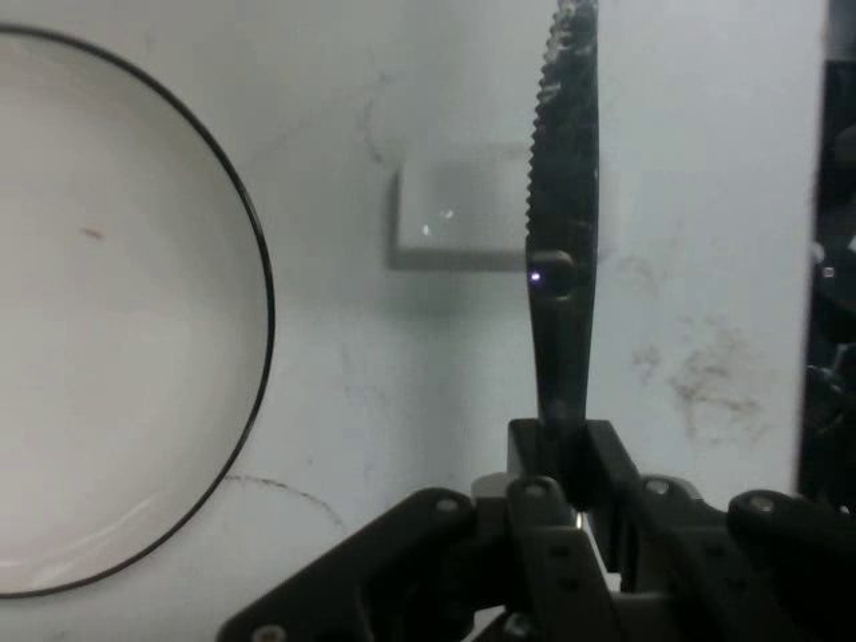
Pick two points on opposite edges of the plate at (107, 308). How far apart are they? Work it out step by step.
Physical span ≈ 16.0 cm
Edge pixels: (137, 68), (137, 559)
Apparent span = 559 - 68 = 491 px
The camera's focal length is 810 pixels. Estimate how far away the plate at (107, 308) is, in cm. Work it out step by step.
Distance from the camera = focal length × physical span / apparent span = 810 × 16.0 / 491 = 26.4 cm
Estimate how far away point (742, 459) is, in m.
0.275
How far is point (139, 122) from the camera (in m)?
0.270
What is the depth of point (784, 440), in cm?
27.4
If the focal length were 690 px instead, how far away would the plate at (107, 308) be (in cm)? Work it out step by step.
Distance from the camera = focal length × physical span / apparent span = 690 × 16.0 / 491 = 22.5 cm
